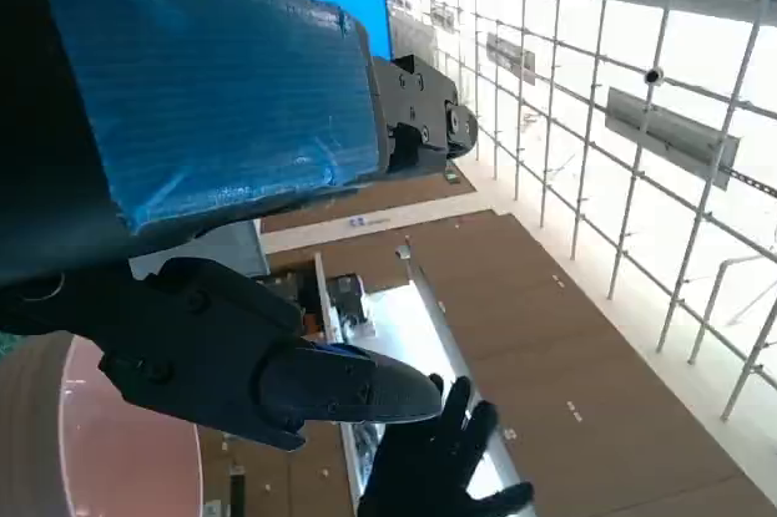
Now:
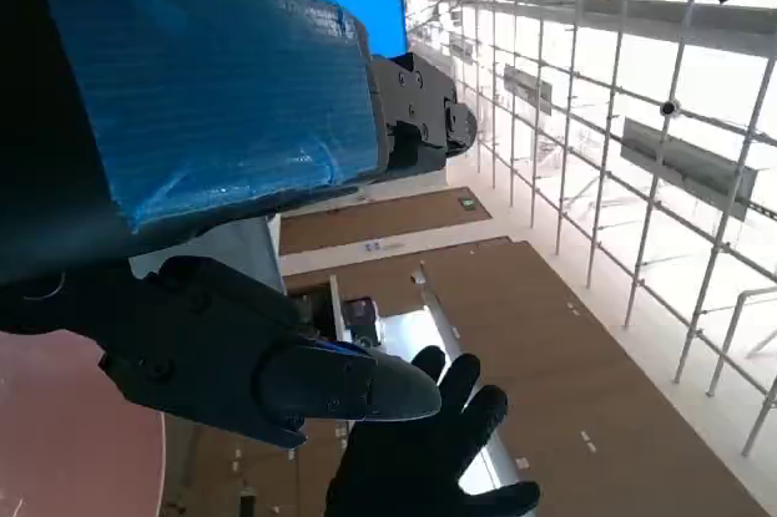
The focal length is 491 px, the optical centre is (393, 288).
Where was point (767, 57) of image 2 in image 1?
[752, 22]
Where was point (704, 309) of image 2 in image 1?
[686, 278]
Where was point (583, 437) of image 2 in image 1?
[569, 407]
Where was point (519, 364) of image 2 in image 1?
[505, 337]
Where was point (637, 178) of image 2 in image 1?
[622, 148]
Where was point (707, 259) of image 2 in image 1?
[690, 229]
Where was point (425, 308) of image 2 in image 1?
[411, 283]
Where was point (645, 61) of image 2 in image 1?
[629, 27]
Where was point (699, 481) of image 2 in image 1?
[681, 446]
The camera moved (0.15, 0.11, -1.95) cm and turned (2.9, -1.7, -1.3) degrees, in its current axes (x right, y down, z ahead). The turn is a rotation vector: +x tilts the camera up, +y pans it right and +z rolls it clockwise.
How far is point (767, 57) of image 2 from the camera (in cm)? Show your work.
In image 1: (752, 22)
Lens distortion: small
Corrected for the turn = (752, 22) rotated by (-2.9, 1.7, 1.3) degrees = (771, 56)
Disparity in x = 771 - 767 = 4 px, too small to triangulate
Depth: about 241.1 cm
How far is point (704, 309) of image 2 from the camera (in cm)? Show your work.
In image 1: (686, 278)
Lens distortion: small
Corrected for the turn = (686, 278) rotated by (-2.9, 1.7, 1.3) degrees = (706, 310)
Disparity in x = 706 - 704 = 2 px, too small to triangulate
Depth: about 308.2 cm
